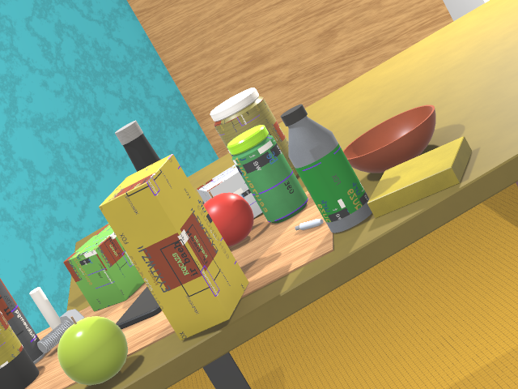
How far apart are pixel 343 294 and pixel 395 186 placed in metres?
2.805

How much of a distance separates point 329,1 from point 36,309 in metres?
1.754

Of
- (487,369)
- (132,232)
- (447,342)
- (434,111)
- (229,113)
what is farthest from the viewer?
(447,342)

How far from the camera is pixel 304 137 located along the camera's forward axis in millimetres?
1379

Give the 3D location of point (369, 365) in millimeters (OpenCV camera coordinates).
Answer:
(326, 505, 3463)

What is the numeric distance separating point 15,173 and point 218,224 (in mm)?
3271

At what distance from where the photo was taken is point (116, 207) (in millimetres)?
1301

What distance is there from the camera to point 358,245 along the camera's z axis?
4.340 feet

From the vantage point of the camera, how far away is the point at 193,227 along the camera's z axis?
4.392 feet

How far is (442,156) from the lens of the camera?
1393 mm

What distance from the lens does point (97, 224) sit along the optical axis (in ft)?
16.276

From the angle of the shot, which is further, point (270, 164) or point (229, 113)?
point (229, 113)

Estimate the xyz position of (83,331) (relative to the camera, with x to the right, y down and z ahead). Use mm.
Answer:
(-199, 155, 1334)

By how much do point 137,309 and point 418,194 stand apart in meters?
0.419

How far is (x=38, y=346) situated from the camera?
1.598 m

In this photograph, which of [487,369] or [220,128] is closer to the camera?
[220,128]

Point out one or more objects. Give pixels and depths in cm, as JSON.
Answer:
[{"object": "jar", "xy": [267, 174], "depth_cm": 157.1}, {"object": "bolt", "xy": [58, 331], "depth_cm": 160.6}]

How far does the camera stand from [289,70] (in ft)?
17.073
